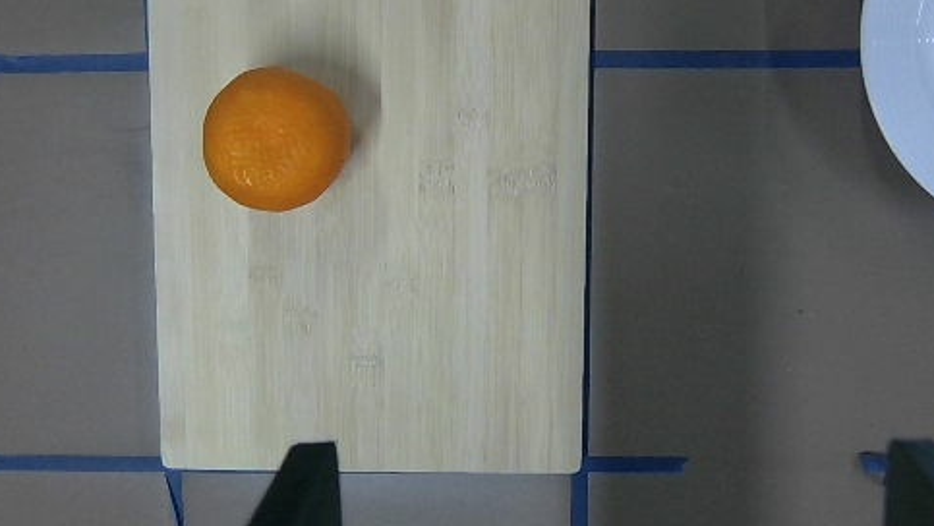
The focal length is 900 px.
grip width for the orange	0.071 m.
camera range to the orange	0.431 m.
